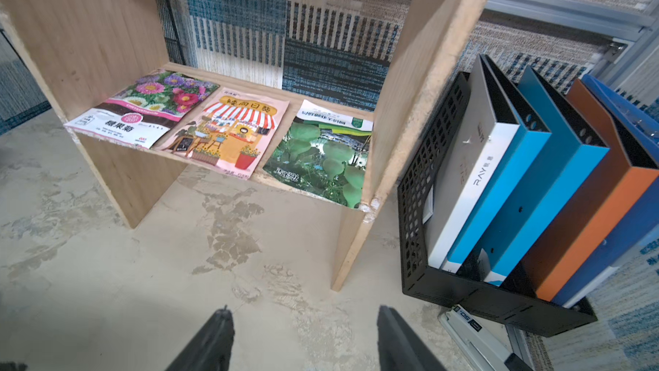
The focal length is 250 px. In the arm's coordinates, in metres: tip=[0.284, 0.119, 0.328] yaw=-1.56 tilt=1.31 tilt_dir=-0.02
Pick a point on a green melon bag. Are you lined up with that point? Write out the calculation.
Green melon bag: pixel (323, 157)
Where the gripper would land if lowered vertically: below the image
Error right in the image ≈ 0.030 m
Error up in the image ≈ 0.220 m
Image right, in the arm's axes = (cos(yaw), sin(yaw)) = (cos(-1.56), sin(-1.56)) = (0.011, -1.000)
Image up, in the arm's axes = (-sin(yaw), cos(yaw)) = (1.000, 0.011)
Move = error right × image right + error up × image up = 0.030 × (0.011, -1.000) + 0.220 × (1.000, 0.011) = (0.220, -0.028) m
Goal = tip + move = (0.284, 0.119) + (0.220, -0.028) = (0.504, 0.091) m
Length of the move = √(0.220² + (-0.028)²) = 0.222 m
Lined up (within 0.02 m)? 0.222 ≥ 0.02, so no
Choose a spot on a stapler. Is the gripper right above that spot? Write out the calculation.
Stapler: pixel (490, 348)
Where the gripper would land if lowered vertically: below the image
Error right in the image ≈ 0.309 m
Error up in the image ≈ 0.085 m
Image right, in the arm's axes = (cos(yaw), sin(yaw)) = (cos(-1.56), sin(-1.56)) = (0.011, -1.000)
Image up, in the arm's axes = (-sin(yaw), cos(yaw)) = (1.000, 0.011)
Move = error right × image right + error up × image up = 0.309 × (0.011, -1.000) + 0.085 × (1.000, 0.011) = (0.088, -0.308) m
Goal = tip + move = (0.284, 0.119) + (0.088, -0.308) = (0.372, -0.189) m
Length of the move = √(0.088² + (-0.308)²) = 0.320 m
Lined up (within 0.02 m)? 0.320 ≥ 0.02, so no
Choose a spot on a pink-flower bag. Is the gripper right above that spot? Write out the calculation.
Pink-flower bag: pixel (141, 105)
Where the gripper would land if lowered vertically: below the image
Error right in the image ≈ -0.225 m
Error up in the image ≈ 0.283 m
Image right, in the arm's axes = (cos(yaw), sin(yaw)) = (cos(-1.56), sin(-1.56)) = (0.011, -1.000)
Image up, in the arm's axes = (-sin(yaw), cos(yaw)) = (1.000, 0.011)
Move = error right × image right + error up × image up = -0.225 × (0.011, -1.000) + 0.283 × (1.000, 0.011) = (0.281, 0.228) m
Goal = tip + move = (0.284, 0.119) + (0.281, 0.228) = (0.565, 0.347) m
Length of the move = √(0.281² + 0.228²) = 0.362 m
Lined up (within 0.02 m)? 0.362 ≥ 0.02, so no
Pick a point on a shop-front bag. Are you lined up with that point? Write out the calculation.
Shop-front bag: pixel (230, 130)
Where the gripper would land if lowered vertically: below the image
Error right in the image ≈ -0.094 m
Error up in the image ≈ 0.247 m
Image right, in the arm's axes = (cos(yaw), sin(yaw)) = (cos(-1.56), sin(-1.56)) = (0.011, -1.000)
Image up, in the arm's axes = (-sin(yaw), cos(yaw)) = (1.000, 0.011)
Move = error right × image right + error up × image up = -0.094 × (0.011, -1.000) + 0.247 × (1.000, 0.011) = (0.246, 0.097) m
Goal = tip + move = (0.284, 0.119) + (0.246, 0.097) = (0.530, 0.216) m
Length of the move = √(0.246² + 0.097²) = 0.264 m
Lined up (within 0.02 m)? 0.264 ≥ 0.02, so no
